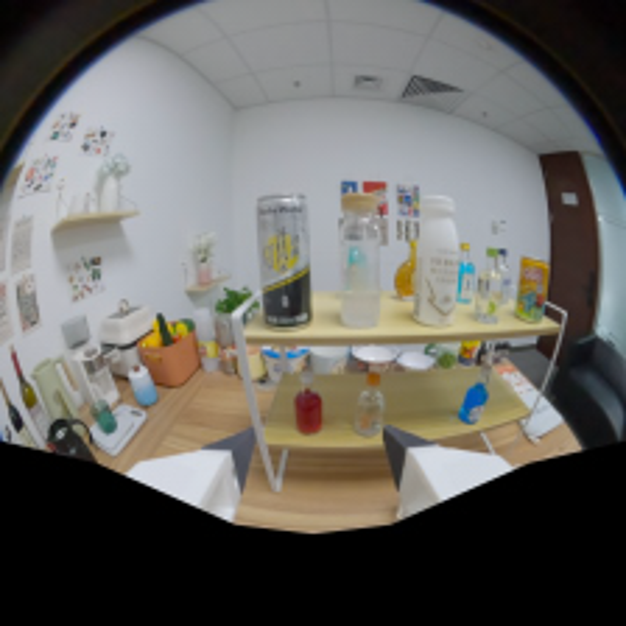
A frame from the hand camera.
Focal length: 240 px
pixel of the two-tier wooden shelf:
(420, 333)
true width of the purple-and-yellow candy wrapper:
Not in the image
the tall black-and-yellow can_width:
0.049 meters
